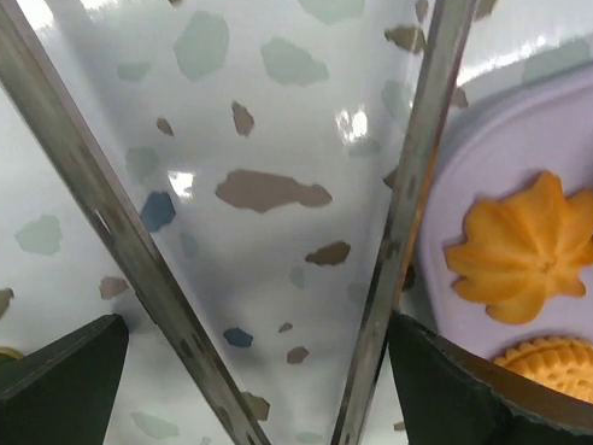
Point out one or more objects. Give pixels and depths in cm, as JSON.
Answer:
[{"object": "orange flower cookie", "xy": [524, 246], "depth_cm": 12.4}]

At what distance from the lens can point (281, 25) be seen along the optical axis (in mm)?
111

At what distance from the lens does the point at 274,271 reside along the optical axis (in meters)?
0.140

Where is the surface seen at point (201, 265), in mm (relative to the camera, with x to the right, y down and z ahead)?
(-28, 13, 138)

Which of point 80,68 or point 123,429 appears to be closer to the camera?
point 80,68

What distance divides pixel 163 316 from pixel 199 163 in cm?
5.1

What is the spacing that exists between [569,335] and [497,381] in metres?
0.076

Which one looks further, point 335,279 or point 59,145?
point 335,279

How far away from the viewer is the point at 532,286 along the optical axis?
12.9 centimetres

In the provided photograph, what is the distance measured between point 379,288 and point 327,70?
65 millimetres

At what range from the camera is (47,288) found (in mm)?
140

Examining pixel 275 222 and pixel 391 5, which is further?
pixel 275 222

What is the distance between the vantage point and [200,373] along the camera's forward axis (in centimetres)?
15.5

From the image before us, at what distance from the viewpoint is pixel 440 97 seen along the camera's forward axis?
11.6cm

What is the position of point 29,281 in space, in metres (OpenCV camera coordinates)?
(-0.081, 0.018, 0.139)

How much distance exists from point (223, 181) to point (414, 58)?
57mm

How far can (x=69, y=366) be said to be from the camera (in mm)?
104

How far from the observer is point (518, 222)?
0.400 feet
